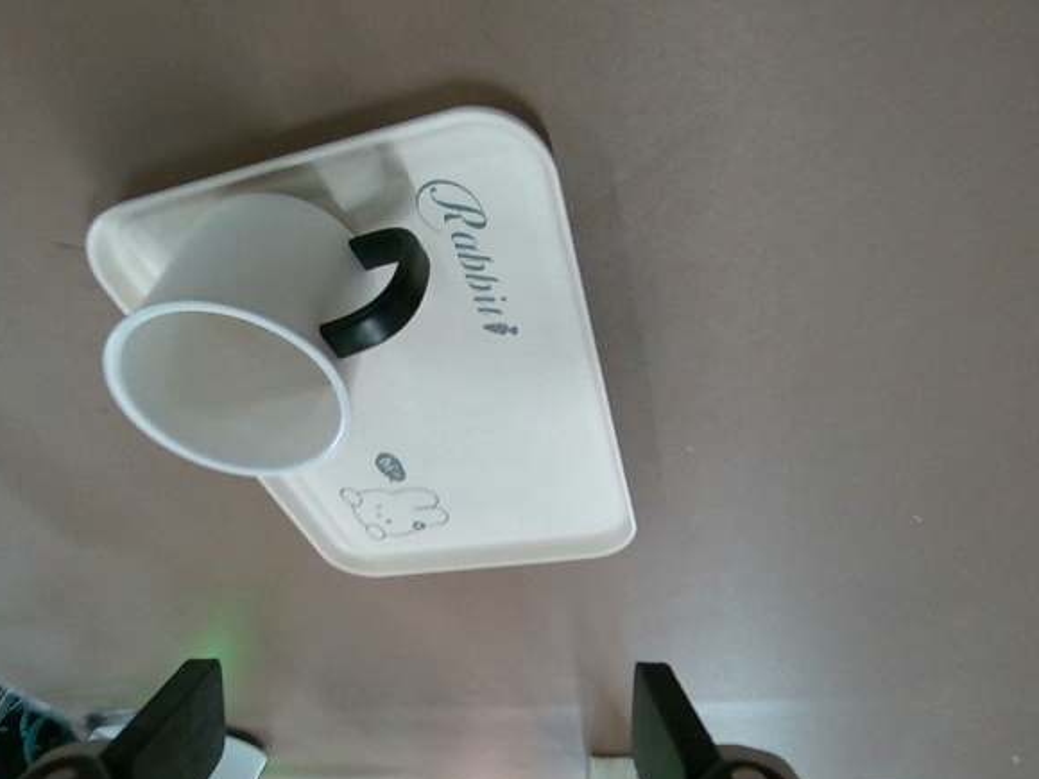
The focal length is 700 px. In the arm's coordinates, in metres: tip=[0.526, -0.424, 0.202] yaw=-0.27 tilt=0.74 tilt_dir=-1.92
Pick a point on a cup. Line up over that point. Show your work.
Cup: at (231, 357)
Spot straight below the gripper: (479, 235)
Gap right in the image ≈ -0.115 m
Gap up in the image ≈ -0.048 m
Image right, in the arm's axes = (cos(yaw), sin(yaw)) = (cos(-0.27), sin(-0.27)) = (0.964, -0.267)
Image up, in the arm's axes = (-sin(yaw), cos(yaw)) = (0.267, 0.964)
Move = gap right · image right + gap up · image up = -0.115 · (0.964, -0.267) + (-0.048) · (0.267, 0.964) = (-0.124, -0.016) m
Target = tip + move = (0.526, -0.424) + (-0.124, -0.016) = (0.402, -0.440) m
Length of the move = √((-0.124)² + (-0.016)²) = 0.125 m
Lined up already (within 0.02 m)? 0.125 ≥ 0.02, so no
